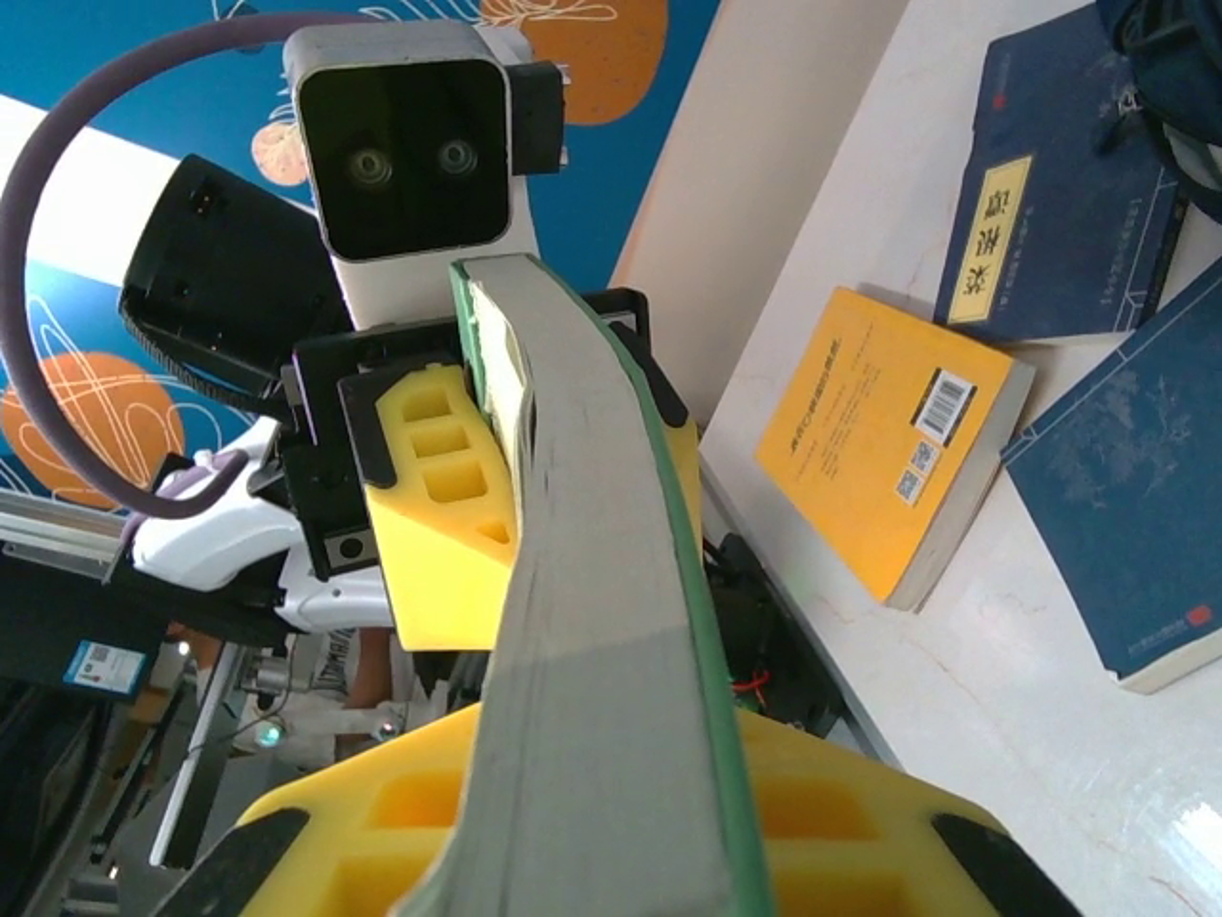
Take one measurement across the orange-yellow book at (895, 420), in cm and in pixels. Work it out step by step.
Real size ≈ 14.2 cm
Edges: (831, 550), (941, 327)
Size in pixels = sqrt((941 - 831)^2 + (550 - 327)^2) = 249 px
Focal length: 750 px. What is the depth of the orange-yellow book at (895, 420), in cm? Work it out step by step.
Depth = focal length * real size / size in pixels = 750 * 14.2 / 249 = 42.8 cm
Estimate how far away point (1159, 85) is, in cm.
30.4
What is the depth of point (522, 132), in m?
0.166
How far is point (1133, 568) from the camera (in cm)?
28.3
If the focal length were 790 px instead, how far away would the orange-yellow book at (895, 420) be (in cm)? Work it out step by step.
Depth = focal length * real size / size in pixels = 790 * 14.2 / 249 = 45.1 cm
